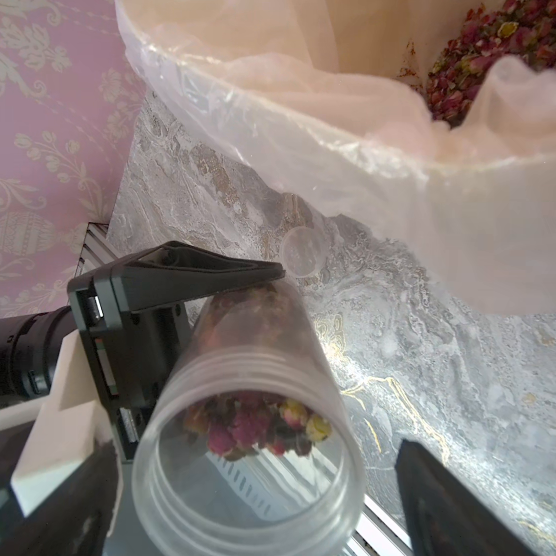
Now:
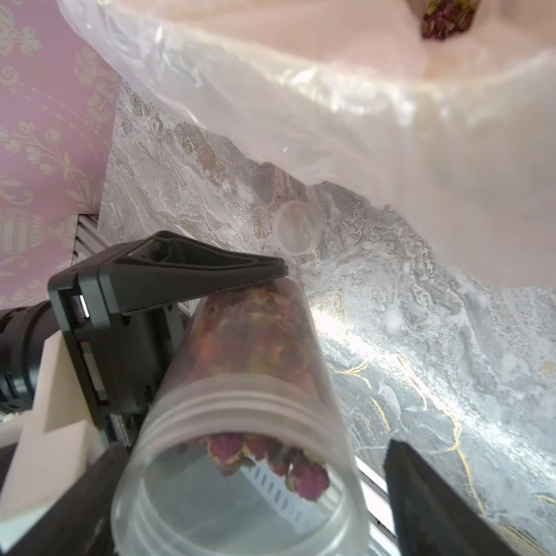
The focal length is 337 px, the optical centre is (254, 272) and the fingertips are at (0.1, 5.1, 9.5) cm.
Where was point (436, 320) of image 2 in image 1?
[429, 348]
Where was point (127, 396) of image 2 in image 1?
[136, 391]
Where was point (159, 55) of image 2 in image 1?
[226, 111]
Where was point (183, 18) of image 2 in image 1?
[250, 87]
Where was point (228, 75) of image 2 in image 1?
[282, 133]
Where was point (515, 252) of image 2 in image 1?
[497, 286]
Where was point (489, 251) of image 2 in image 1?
[477, 284]
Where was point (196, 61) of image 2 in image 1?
[257, 119]
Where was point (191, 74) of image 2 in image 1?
[250, 127]
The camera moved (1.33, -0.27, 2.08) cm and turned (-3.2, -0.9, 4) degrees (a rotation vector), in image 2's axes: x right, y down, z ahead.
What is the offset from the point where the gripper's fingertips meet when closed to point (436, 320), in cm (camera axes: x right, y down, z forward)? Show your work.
Same point in image 1: (429, 348)
Lens distortion: small
Corrected for the turn = (429, 348) rotated by (3.2, 0.9, -4) degrees = (438, 317)
Disparity in y = 317 - 320 = -3 px, too small to triangulate
Depth by eye ≈ 29.0 cm
Right of the camera ≈ 15.7 cm
Down from the camera ≈ 3.9 cm
Offset = (right, down, depth) - fingertips = (15.7, 3.9, 29.0) - (0.1, 5.1, 9.5) = (15.6, -1.2, 19.5) cm
Between the fingers? no
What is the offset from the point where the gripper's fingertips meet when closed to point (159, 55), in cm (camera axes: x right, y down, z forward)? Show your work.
Same point in image 1: (226, 111)
Lens distortion: small
Corrected for the turn = (226, 111) rotated by (3.2, 0.9, -4) degrees = (218, 90)
Disparity in x = 218 - 159 = 59 px
Pixels from centre = 218 - 254 = -36 px
Depth = (focal length × move right - pixels from centre × move ahead) / disparity = (337 × 1.33 - (-36) × 2.08) / 59 = (448.21 - (-74.88)) / 59 = 523.09 / 59 = 8.9 cm
Right of the camera ≈ -2.5 cm
Down from the camera ≈ -5.3 cm
Offset = (right, down, depth) - fingertips = (-2.5, -5.3, 8.9) - (0.1, 5.1, 9.5) = (-2.6, -10.4, -0.6) cm
Between the fingers? no
